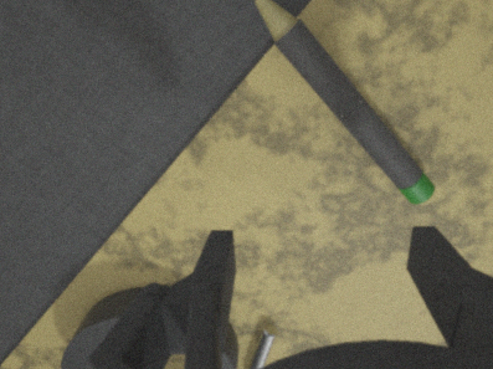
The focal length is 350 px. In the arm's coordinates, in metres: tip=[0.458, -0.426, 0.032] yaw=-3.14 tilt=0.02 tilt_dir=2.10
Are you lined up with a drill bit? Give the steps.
Drill bit: at (263, 347)
Going straight down, the gripper lands at: (307, 181)
Error right in the picture: about -0.028 m
Error up in the picture: about -0.119 m
Picture right, in the arm's axes = (cos(yaw), sin(yaw)) = (cos(-3.14), sin(-3.14)) = (-1.000, -0.002)
Picture up, in the arm's axes = (-sin(yaw), cos(yaw)) = (0.002, -1.000)
Move = error right * picture right + error up * picture up = -0.028 * (-1.000, -0.002) + (-0.119) * (0.002, -1.000) = (0.028, 0.119) m
New position = tip + move = (0.458, -0.426) + (0.028, 0.119) = (0.486, -0.307) m
Length of the move = sqrt(0.028^2 + 0.119^2) = 0.122 m
Lined up (within 0.02 m)? 0.122 >= 0.02, so no
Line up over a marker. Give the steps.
Marker: at (343, 100)
Going straight down, the gripper lands at: (307, 181)
Error right in the picture: about 0.015 m
Error up in the picture: about 0.050 m
Picture right, in the arm's axes = (cos(yaw), sin(yaw)) = (cos(-3.14), sin(-3.14)) = (-1.000, -0.002)
Picture up, in the arm's axes = (-sin(yaw), cos(yaw)) = (0.002, -1.000)
Move = error right * picture right + error up * picture up = 0.015 * (-1.000, -0.002) + 0.050 * (0.002, -1.000) = (-0.015, -0.050) m
New position = tip + move = (0.458, -0.426) + (-0.015, -0.050) = (0.443, -0.476) m
Length of the move = sqrt((-0.015)^2 + (-0.050)^2) = 0.052 m
Lined up to begin with (within 0.02 m)? 0.052 >= 0.02, so no
